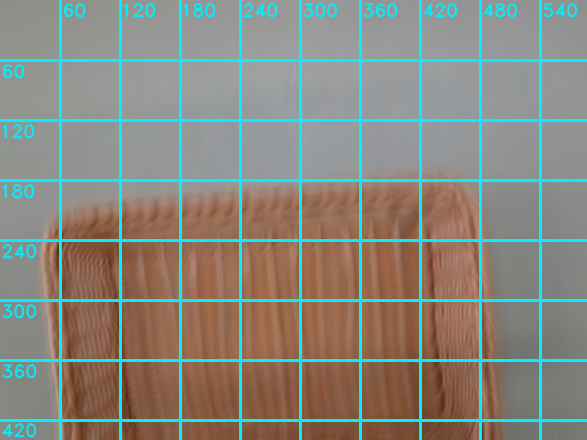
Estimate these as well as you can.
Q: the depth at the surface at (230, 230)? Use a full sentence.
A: The image puts the surface at (230, 230) at a depth of 523 mm.
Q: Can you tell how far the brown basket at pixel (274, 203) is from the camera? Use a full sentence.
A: The distance from the camera to the brown basket at pixel (274, 203) is 484 mm.
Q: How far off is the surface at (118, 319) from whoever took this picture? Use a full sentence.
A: The distance between the lens and the surface at (118, 319) is 552 mm.
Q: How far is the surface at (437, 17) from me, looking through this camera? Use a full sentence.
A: The surface at (437, 17) is at a depth of 541 mm.
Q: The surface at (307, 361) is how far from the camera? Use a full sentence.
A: The surface at (307, 361) has a depth from the camera of 542 mm.
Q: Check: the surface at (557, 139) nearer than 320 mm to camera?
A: No
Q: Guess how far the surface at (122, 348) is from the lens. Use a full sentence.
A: The surface at (122, 348) appears at a camera distance of 552 mm.
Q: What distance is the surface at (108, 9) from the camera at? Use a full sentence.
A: From the lens, the surface at (108, 9) is about 557 mm away.
